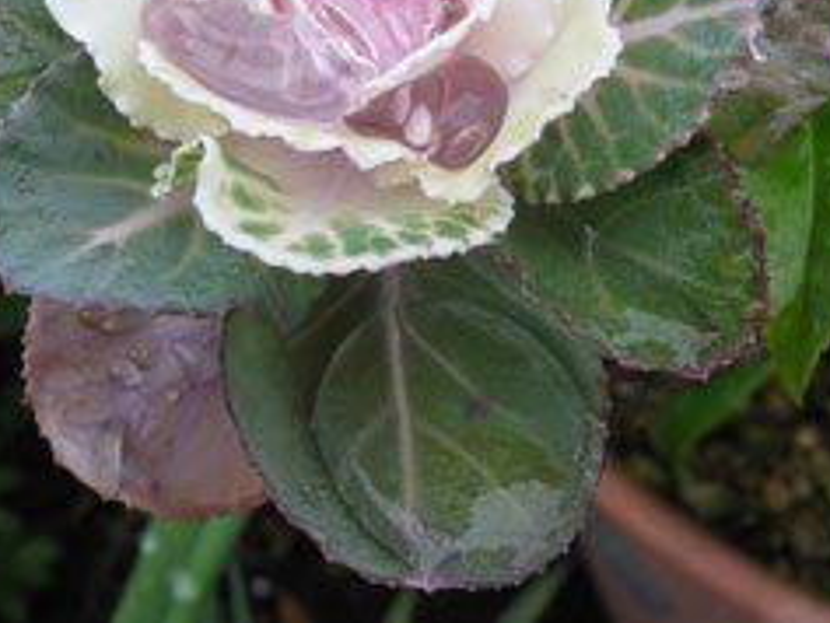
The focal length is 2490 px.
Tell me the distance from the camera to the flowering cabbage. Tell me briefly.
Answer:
Roughly 49.4 centimeters from the viewpoint.
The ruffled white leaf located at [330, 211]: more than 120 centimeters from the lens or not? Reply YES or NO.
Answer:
NO
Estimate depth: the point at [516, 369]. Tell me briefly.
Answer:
Roughly 53.2 centimeters.
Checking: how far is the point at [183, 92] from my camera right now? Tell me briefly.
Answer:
The camera is 48.6 centimeters from the point at [183, 92].
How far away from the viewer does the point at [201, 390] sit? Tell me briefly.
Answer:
Estimated at 55.0 centimeters.
